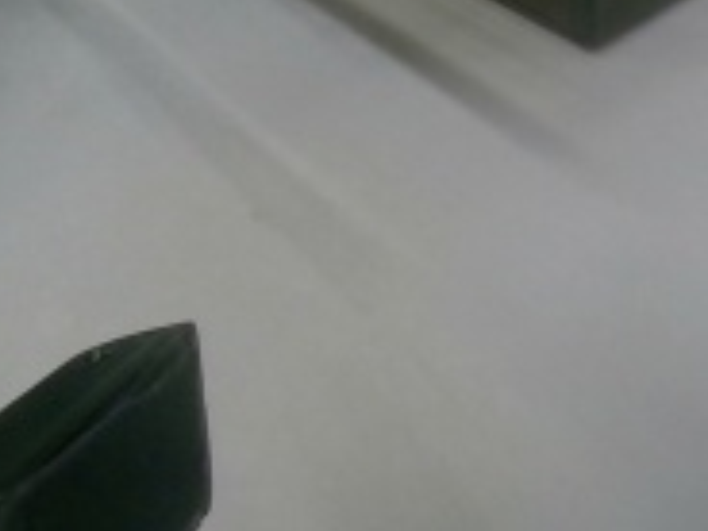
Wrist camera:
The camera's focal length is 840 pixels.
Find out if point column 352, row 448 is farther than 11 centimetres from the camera yes
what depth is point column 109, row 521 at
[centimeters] around 7.3 centimetres
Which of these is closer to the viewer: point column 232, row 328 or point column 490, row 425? point column 490, row 425
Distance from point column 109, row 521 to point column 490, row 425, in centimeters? around 11.6 centimetres
